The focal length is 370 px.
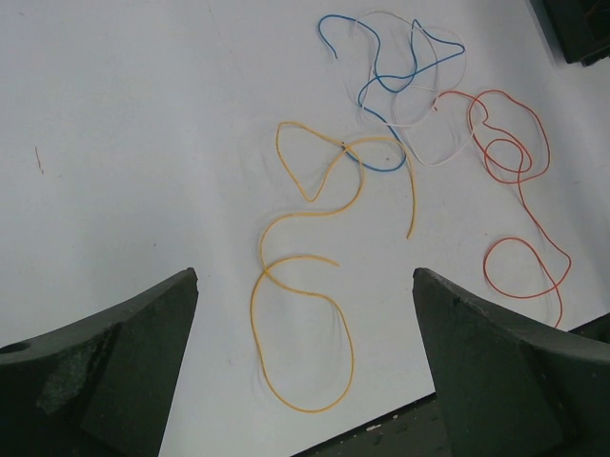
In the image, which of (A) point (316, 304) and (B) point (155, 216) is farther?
(A) point (316, 304)

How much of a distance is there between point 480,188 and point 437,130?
8.6cm

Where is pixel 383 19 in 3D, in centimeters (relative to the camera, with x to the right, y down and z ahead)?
(9.2, -25.8, 44.9)

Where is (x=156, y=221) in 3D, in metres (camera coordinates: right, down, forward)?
(-0.137, -0.009, 0.337)

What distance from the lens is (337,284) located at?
37.0 cm

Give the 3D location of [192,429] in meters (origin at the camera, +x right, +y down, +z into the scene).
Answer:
(-0.098, 0.168, 0.312)

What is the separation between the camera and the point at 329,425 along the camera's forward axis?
13.49 inches

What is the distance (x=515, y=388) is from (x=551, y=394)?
1.2 centimetres

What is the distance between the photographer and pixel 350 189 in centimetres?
39.3

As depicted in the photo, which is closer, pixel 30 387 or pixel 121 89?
pixel 30 387

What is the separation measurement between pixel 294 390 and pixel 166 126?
0.908 feet

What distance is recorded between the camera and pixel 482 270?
417 millimetres

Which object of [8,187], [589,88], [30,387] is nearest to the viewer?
[30,387]

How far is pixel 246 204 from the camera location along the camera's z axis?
1.186ft

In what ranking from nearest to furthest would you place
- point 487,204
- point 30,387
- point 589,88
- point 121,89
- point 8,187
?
point 30,387 → point 8,187 → point 121,89 → point 487,204 → point 589,88

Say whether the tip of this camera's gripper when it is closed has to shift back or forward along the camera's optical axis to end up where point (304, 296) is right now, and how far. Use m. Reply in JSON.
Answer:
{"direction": "forward", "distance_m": 0.210}

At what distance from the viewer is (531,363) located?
0.233 ft

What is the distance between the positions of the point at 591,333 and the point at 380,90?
0.382 m

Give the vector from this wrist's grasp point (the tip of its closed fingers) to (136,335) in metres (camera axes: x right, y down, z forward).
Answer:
(-0.043, 0.010, -0.052)

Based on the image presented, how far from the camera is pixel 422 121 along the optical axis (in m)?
0.435

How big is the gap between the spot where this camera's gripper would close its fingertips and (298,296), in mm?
213

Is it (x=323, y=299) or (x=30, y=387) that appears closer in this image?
(x=30, y=387)

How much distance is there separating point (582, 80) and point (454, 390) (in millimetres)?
595

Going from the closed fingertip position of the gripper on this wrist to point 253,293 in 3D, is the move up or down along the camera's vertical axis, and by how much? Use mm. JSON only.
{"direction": "down", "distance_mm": 40}

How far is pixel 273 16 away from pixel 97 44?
18.2 cm

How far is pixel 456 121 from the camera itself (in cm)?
44.7

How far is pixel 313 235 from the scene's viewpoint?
0.373 metres
